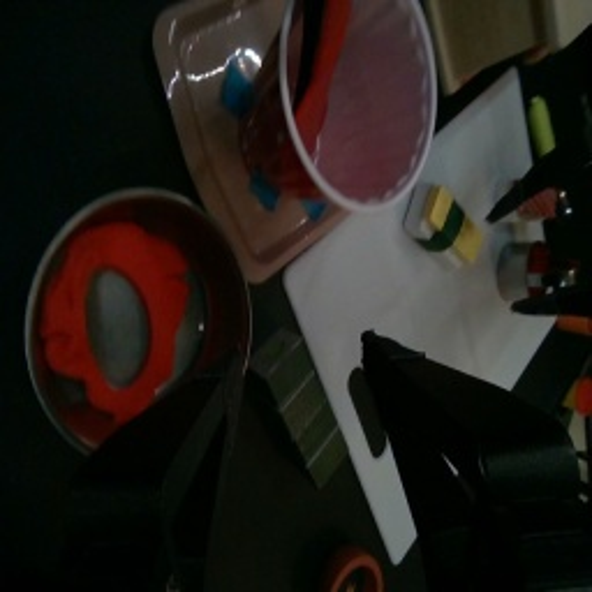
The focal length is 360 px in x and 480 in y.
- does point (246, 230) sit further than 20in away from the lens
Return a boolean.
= false
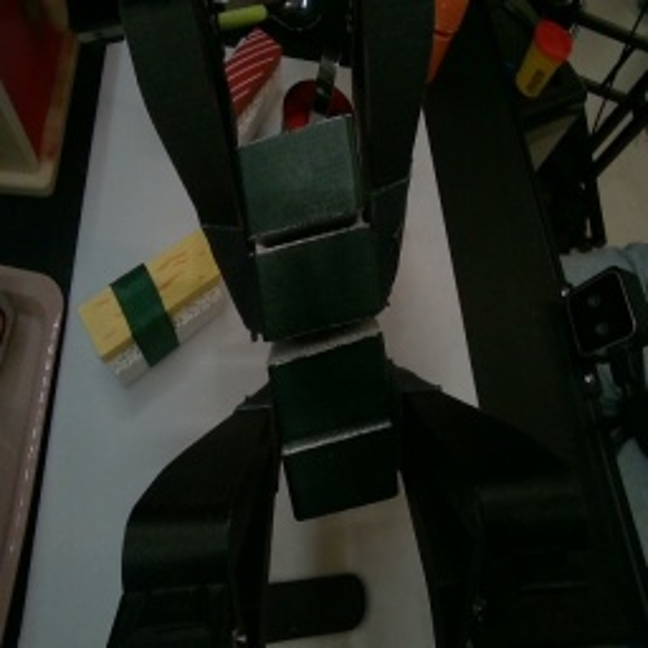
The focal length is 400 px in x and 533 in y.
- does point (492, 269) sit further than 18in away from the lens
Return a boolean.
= false
